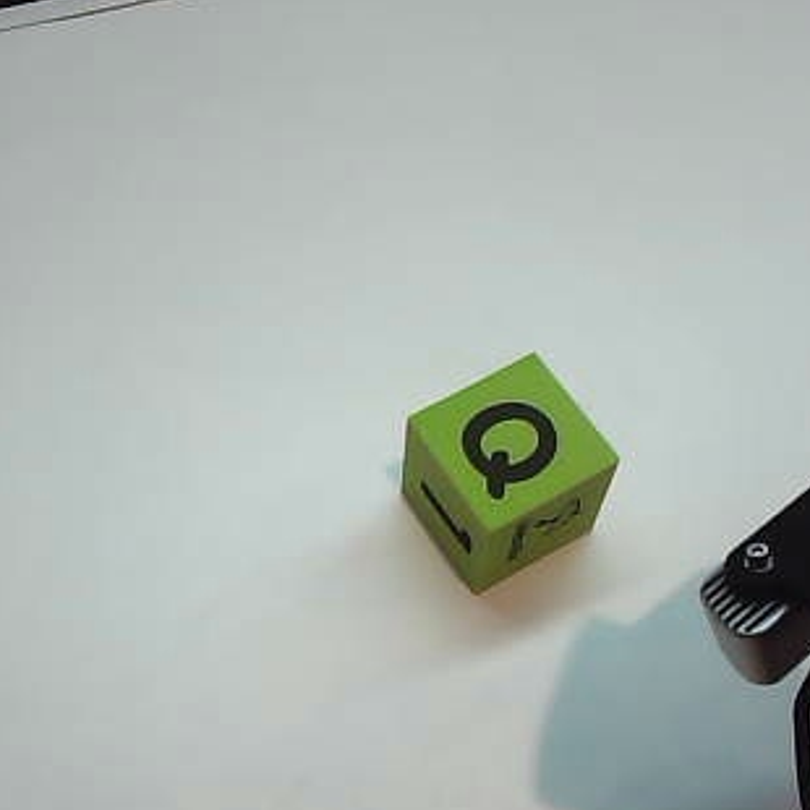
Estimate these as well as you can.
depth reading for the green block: 15.3 inches
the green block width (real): 2.7 inches
